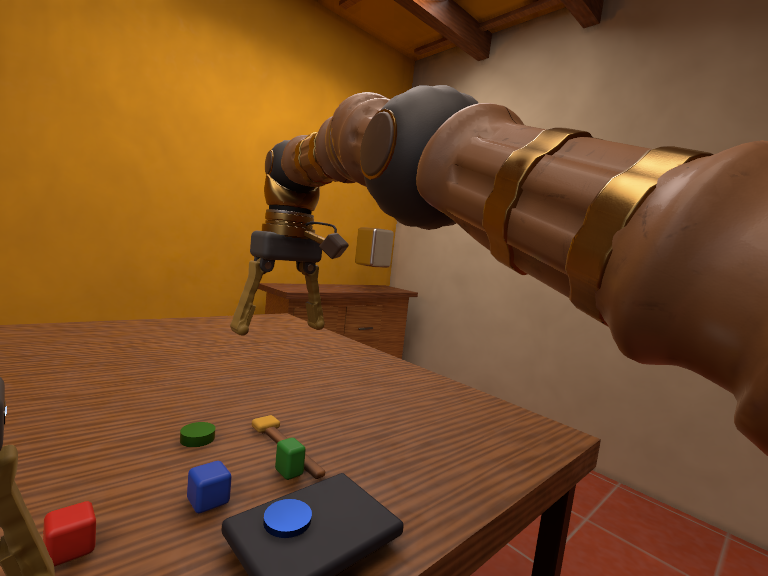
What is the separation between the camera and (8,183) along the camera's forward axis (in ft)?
6.301

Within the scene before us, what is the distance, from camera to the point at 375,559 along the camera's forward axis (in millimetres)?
568

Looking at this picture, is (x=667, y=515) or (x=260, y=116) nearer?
(x=667, y=515)

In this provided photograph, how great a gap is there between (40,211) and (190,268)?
30.91 inches

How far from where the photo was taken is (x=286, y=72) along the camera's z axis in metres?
2.786

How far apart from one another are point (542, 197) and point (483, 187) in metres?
0.034

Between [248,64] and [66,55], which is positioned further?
[248,64]

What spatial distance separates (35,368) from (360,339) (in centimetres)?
209.1

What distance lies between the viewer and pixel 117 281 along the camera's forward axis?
90.14 inches

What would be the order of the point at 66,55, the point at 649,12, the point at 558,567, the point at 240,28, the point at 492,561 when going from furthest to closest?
the point at 240,28 → the point at 649,12 → the point at 66,55 → the point at 492,561 → the point at 558,567

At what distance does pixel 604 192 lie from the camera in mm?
134

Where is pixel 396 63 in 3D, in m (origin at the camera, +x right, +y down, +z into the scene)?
(0.110, -1.981, 3.449)

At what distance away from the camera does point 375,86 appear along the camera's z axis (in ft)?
10.935

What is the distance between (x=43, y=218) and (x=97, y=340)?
1.106 meters

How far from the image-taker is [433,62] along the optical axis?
135.08 inches

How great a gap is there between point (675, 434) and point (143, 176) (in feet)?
11.023

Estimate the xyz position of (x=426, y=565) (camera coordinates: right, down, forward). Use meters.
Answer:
(0.062, 0.403, 0.567)

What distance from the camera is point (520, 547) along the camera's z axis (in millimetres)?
1730

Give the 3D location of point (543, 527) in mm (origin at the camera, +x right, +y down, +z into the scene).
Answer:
(440, 661, 1079)

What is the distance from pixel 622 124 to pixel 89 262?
320.2cm

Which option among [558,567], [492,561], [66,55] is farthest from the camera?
[66,55]

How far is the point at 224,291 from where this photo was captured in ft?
8.942
